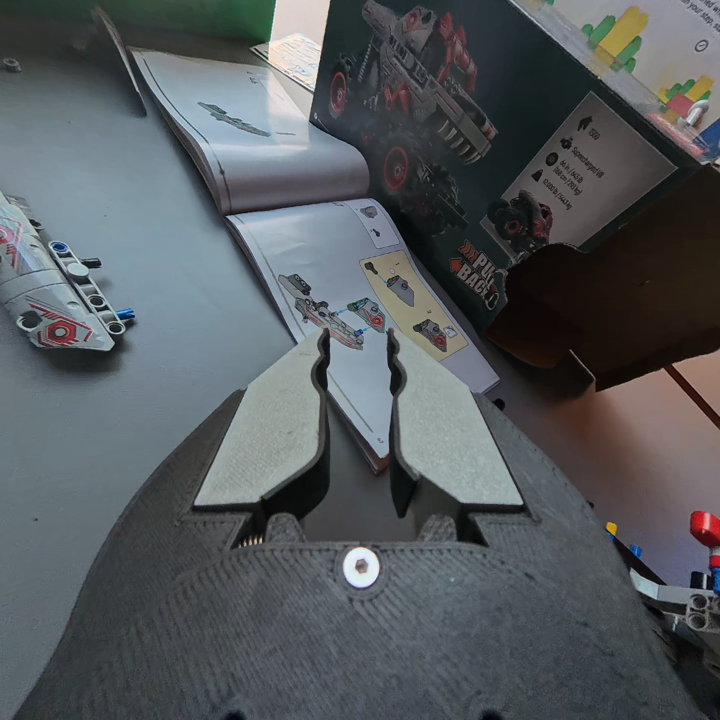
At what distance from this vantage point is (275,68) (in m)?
0.321

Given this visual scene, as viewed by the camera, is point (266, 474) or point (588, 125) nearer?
point (266, 474)

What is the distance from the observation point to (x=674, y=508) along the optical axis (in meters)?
0.233

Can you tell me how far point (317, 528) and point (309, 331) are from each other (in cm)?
11.0

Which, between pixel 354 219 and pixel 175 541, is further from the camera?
pixel 354 219

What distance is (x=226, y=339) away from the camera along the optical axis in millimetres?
172

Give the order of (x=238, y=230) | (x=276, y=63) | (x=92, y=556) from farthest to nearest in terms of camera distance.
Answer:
(x=276, y=63)
(x=238, y=230)
(x=92, y=556)

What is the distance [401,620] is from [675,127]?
0.237 m

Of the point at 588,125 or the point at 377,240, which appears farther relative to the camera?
the point at 377,240

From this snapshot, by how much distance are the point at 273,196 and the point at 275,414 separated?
192mm

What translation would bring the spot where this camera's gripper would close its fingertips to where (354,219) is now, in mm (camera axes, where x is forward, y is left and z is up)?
(85, 4, 97)

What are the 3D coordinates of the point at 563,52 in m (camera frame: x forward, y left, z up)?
(0.145, -0.098, 0.148)

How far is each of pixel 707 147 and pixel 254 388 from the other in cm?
24.8

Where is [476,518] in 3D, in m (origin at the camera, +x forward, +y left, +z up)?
(0.061, -0.024, -0.032)

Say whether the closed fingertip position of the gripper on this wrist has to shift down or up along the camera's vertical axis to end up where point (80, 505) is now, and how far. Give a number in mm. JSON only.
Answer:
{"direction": "down", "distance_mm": 72}

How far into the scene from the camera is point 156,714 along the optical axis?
0.119ft

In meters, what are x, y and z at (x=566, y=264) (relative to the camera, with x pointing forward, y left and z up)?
(0.239, -0.163, 0.076)

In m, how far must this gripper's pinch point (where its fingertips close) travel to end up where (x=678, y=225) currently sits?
0.183

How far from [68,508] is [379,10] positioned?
0.326m

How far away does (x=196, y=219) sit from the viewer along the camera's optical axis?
0.201 metres

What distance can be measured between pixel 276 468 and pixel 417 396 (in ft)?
0.149

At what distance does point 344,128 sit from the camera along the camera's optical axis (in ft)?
0.859

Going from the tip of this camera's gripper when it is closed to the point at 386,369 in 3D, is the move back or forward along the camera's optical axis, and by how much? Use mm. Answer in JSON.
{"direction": "forward", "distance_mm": 45}

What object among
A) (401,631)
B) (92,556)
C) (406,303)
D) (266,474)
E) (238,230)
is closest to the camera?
(401,631)

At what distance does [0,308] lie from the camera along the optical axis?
0.141 metres

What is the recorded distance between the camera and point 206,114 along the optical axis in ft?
0.759

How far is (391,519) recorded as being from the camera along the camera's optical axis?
0.159 meters
